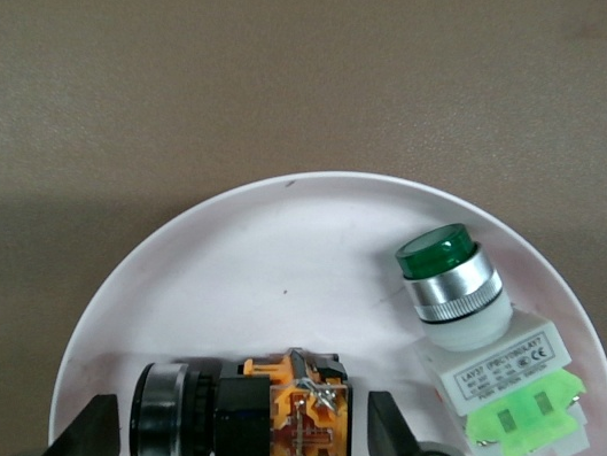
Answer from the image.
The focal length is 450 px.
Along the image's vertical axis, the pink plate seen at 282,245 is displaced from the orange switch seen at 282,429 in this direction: up.
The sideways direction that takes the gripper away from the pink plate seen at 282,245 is left.
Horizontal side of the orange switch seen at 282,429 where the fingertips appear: left
